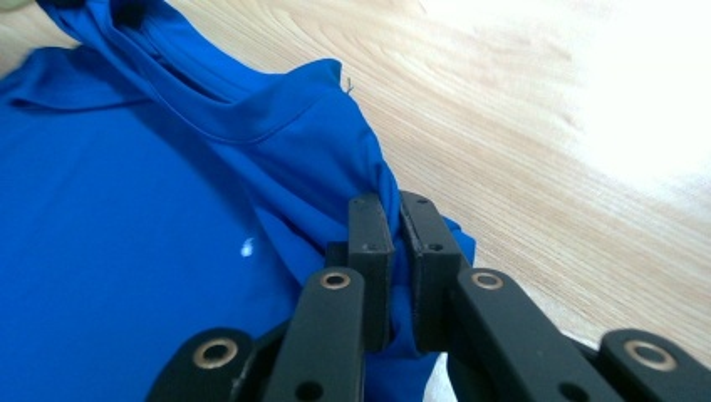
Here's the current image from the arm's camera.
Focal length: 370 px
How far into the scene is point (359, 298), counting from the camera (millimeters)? Around 65 millimeters.
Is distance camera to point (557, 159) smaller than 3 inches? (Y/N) N
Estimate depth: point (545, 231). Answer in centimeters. Close to 15.3 centimeters.
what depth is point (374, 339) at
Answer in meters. The depth is 0.079 meters.
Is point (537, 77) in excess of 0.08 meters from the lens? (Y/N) Y
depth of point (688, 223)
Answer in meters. About 0.149 meters from the camera.
